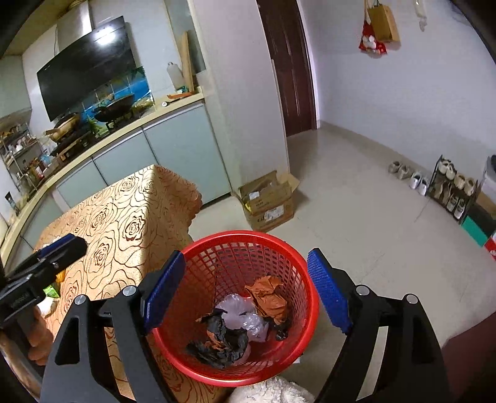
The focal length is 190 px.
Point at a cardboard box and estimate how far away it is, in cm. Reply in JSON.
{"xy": [266, 197], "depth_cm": 100.9}
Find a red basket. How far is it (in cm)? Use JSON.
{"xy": [223, 262], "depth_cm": 29.2}
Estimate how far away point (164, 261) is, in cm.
32.6
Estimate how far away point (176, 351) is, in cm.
16.3
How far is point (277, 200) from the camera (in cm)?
102.3
